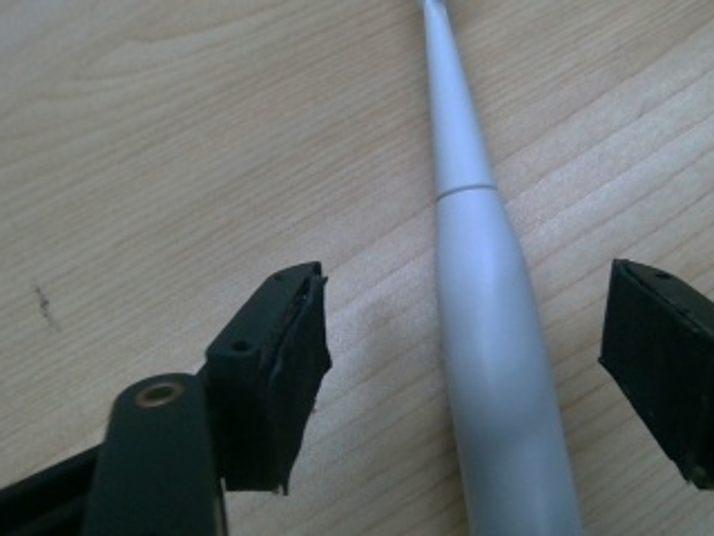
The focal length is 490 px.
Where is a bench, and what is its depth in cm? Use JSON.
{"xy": [110, 135], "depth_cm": 15.4}
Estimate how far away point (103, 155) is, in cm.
15.3
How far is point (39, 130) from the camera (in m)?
0.157
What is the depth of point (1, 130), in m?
0.158
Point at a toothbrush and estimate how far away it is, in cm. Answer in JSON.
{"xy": [489, 336], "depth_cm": 11.0}
